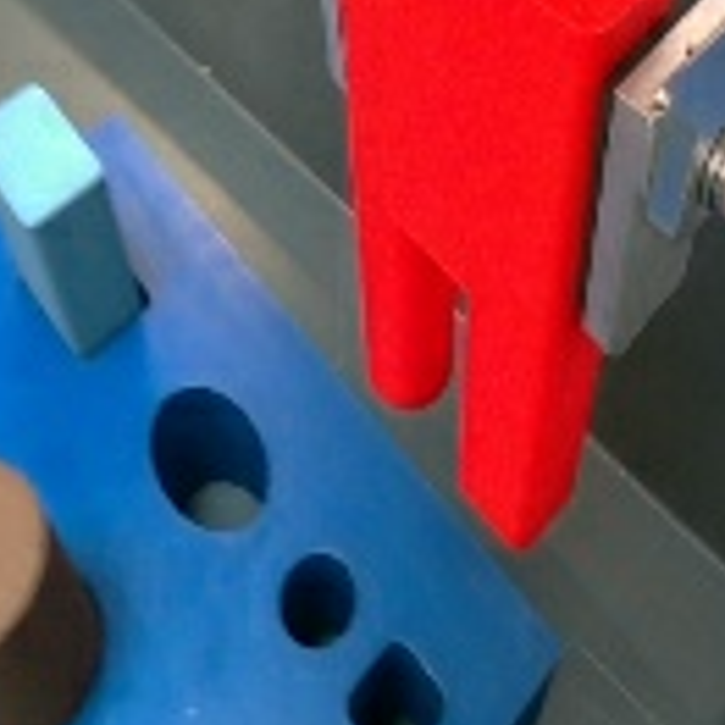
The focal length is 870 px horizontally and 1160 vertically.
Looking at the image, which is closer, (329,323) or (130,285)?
(130,285)

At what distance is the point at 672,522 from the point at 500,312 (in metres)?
0.207

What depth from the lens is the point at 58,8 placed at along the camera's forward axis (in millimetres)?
449

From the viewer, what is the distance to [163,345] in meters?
0.298

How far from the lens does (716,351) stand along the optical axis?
28.3 centimetres

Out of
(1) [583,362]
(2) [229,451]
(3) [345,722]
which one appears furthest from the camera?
(2) [229,451]

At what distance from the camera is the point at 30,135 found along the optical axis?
0.890ft

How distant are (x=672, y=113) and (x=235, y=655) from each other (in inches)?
7.44

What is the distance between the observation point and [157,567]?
10.41 inches

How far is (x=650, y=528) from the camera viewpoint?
0.316 meters

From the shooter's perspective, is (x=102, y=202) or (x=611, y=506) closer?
(x=102, y=202)

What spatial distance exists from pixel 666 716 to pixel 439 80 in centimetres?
22.3

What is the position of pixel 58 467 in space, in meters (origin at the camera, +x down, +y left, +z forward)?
(0.024, 0.094, 0.280)

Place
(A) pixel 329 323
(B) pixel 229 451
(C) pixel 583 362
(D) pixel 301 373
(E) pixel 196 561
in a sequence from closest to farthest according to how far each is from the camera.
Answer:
(C) pixel 583 362 < (E) pixel 196 561 < (D) pixel 301 373 < (B) pixel 229 451 < (A) pixel 329 323

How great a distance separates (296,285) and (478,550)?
14.1cm

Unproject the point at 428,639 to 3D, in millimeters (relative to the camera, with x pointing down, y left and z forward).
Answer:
(60, -20, 251)

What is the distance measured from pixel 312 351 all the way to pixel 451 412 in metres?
0.070

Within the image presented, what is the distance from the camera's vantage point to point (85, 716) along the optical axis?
9.71 inches

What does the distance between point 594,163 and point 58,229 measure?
0.192 meters

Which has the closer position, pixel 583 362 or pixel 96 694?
pixel 583 362

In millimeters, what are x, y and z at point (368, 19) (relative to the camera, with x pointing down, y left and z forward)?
(-39, -1, 131)

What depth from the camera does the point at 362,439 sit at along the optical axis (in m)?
0.280

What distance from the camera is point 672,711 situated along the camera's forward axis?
28.8 centimetres
